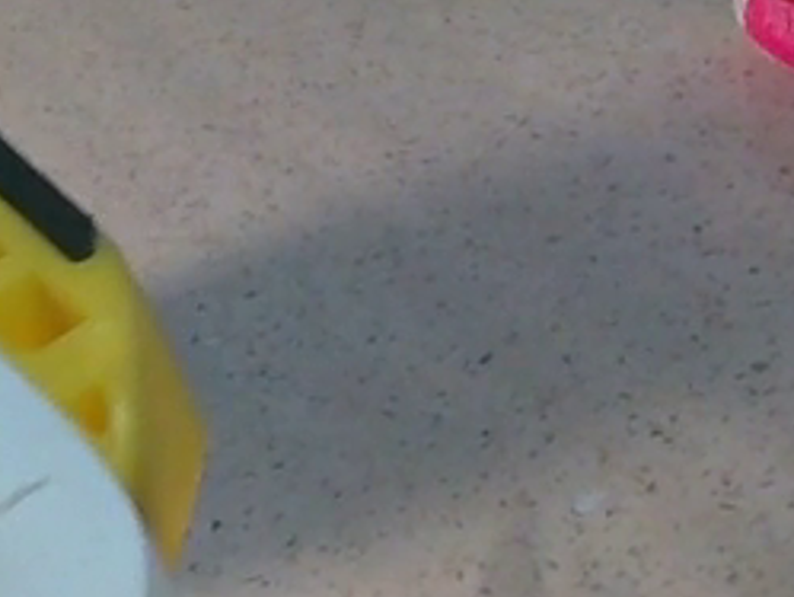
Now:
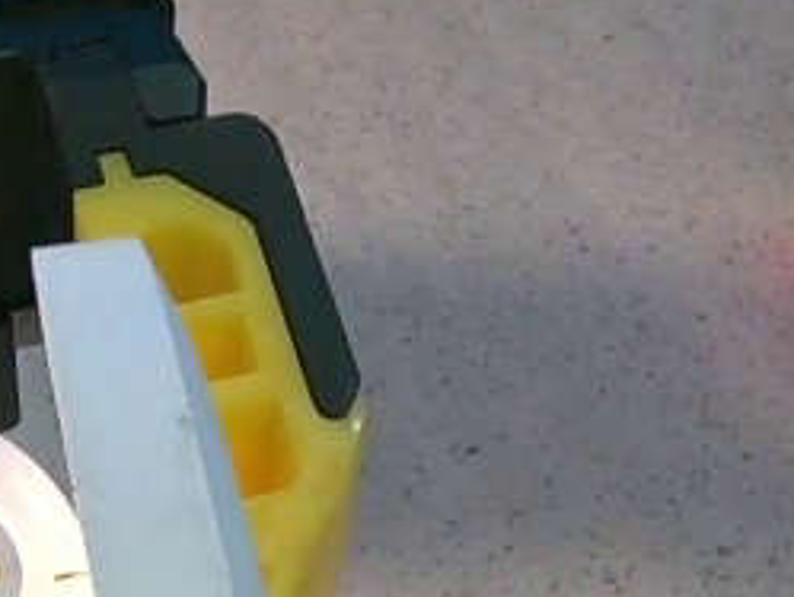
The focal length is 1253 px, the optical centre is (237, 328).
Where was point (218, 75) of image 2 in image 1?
[144, 106]
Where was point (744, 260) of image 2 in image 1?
[693, 90]
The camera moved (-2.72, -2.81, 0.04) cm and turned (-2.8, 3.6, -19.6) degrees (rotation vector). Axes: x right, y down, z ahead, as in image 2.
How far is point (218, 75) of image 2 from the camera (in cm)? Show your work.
Match in image 1: (144, 106)
Lens distortion: small
Corrected for the turn = (144, 106) rotated by (2.8, -3.6, 19.6) degrees = (156, 10)
Shift in y = 10 − 75 = -65 px
Pixels from centre = 10 − 328 = -318 px
Depth = (focal length × move down − pixels from centre × move ahead) ÷ shift = (1253 × (-2.81) − (-318) × 0.04) ÷ (-65) = (-3520.93 − (-12.72)) ÷ (-65) = -3508.21 ÷ (-65) = 54.0 cm
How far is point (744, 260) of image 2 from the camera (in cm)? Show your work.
Match in image 1: (693, 90)
Lens distortion: small
Corrected for the turn = (693, 90) rotated by (2.8, -3.6, 19.6) degrees = (672, 185)
Shift in y = 185 − 260 = -75 px
Pixels from centre = 185 − 328 = -143 px
Depth = (focal length × move down − pixels from centre × move ahead) ÷ shift = (1253 × (-2.81) − (-143) × 0.04) ÷ (-75) = (-3520.93 − (-5.72)) ÷ (-75) = -3515.21 ÷ (-75) = 46.9 cm
